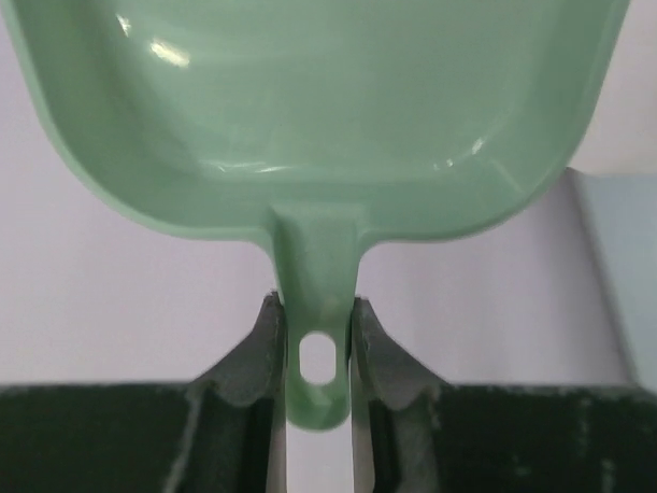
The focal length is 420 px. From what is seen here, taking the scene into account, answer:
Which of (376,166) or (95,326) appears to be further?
(95,326)

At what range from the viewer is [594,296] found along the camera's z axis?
0.509 metres

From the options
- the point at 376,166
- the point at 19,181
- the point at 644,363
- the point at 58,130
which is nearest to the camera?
the point at 58,130

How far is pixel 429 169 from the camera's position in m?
0.143

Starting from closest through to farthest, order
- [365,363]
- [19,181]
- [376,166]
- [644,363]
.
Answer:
[365,363] → [376,166] → [19,181] → [644,363]

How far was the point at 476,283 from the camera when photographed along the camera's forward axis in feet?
1.669

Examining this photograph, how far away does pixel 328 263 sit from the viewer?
0.127m

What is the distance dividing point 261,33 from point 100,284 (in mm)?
324

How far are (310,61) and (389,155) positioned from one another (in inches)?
1.55

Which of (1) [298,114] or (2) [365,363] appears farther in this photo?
(1) [298,114]

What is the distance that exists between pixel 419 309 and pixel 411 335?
32 millimetres

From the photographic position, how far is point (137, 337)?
1.212ft

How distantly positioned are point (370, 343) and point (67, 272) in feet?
1.180

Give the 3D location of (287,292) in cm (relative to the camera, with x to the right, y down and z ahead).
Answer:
(-1.2, 1.4, 12.9)

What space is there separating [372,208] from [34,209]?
1.234 feet

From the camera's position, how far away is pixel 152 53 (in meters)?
0.127

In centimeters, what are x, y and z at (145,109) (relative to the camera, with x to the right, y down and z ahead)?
(-5.9, -4.4, 13.4)

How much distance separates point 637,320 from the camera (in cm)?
45.8

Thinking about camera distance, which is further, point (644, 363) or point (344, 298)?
point (644, 363)

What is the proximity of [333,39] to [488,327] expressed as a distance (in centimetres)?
44.3

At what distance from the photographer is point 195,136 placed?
0.139 meters

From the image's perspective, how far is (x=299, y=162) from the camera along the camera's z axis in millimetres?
143

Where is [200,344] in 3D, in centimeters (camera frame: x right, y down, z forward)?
(-11.7, 9.0, 38.4)
